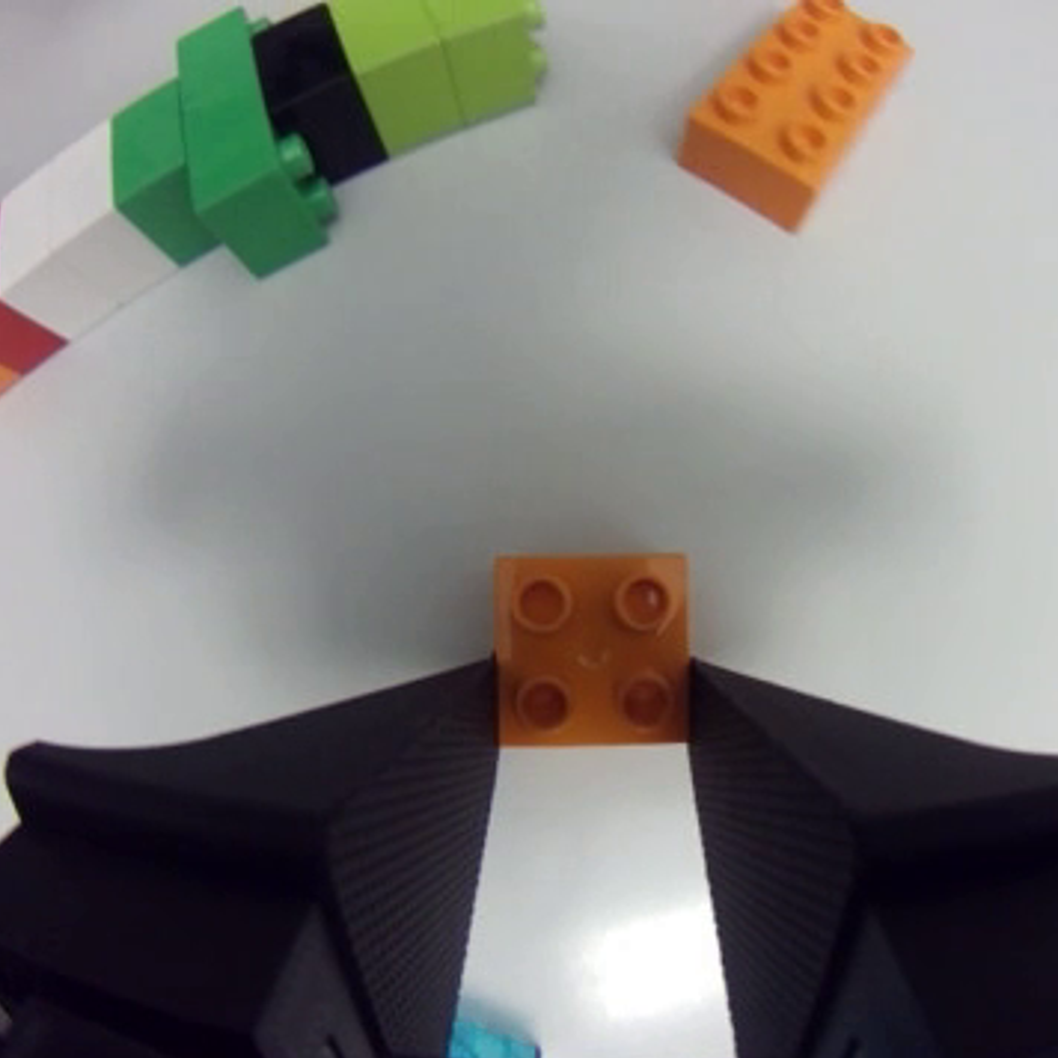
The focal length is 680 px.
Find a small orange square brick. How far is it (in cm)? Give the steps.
Location: (592, 631)
Endpoints: (494, 650), (687, 650)
Apparent span = 687 − 494 = 193 px
Real span ≈ 3.2 cm
Depth = focal length × real span / apparent span = 680 × 3.2 / 193 = 11.3 cm
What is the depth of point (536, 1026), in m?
0.113
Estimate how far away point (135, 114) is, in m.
0.107
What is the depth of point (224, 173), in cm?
10.4
